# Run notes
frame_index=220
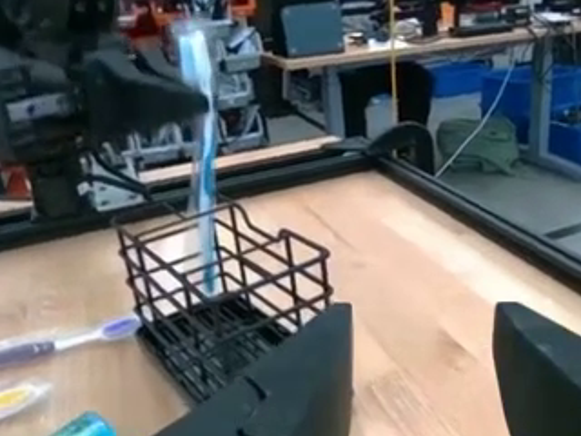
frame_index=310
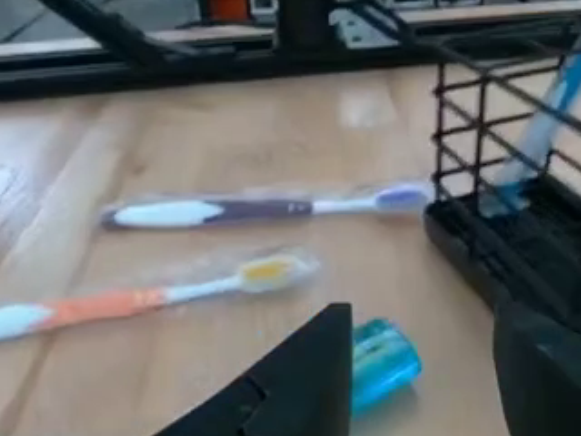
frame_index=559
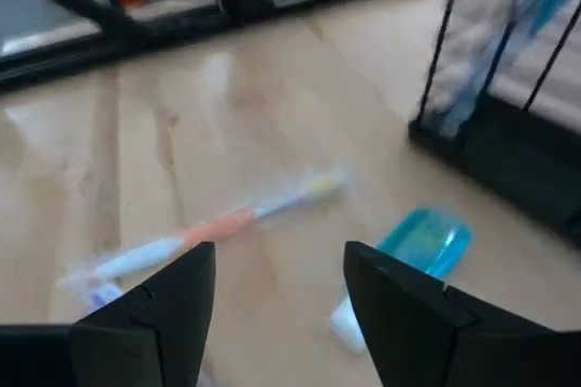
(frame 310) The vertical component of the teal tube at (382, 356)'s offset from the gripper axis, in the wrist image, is 6.4 cm down.
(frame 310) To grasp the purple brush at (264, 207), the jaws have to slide left.
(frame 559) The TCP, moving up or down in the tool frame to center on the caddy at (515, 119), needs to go 2.0 cm up.
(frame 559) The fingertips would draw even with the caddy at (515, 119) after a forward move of 15.8 cm.
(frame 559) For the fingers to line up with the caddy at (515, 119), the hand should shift 18.5 cm to the right.
